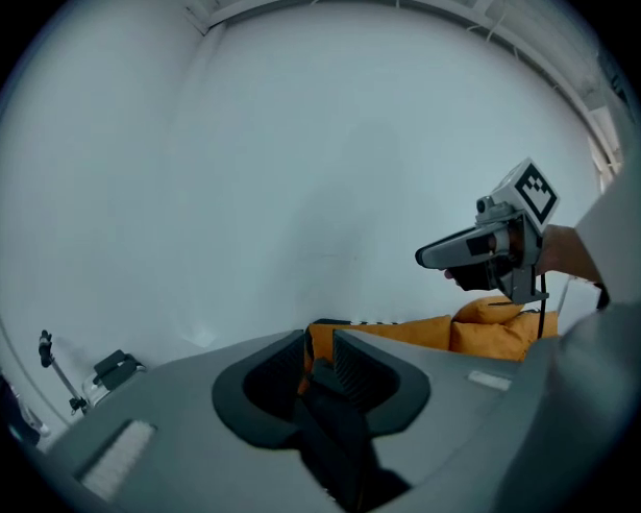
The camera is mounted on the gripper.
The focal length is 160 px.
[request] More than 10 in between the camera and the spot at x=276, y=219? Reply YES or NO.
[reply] YES.
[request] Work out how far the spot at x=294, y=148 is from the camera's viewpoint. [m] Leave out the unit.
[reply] 0.59
